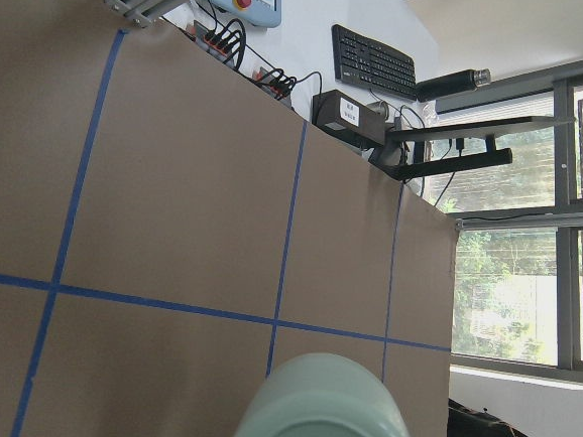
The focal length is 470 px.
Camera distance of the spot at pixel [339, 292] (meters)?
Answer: 0.983
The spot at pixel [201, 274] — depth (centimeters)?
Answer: 71.2
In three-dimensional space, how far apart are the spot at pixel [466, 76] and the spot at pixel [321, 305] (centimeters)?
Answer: 98.6
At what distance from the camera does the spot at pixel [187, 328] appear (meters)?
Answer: 0.687
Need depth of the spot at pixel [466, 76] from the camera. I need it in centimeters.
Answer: 150.2
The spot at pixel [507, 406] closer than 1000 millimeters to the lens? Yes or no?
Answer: No
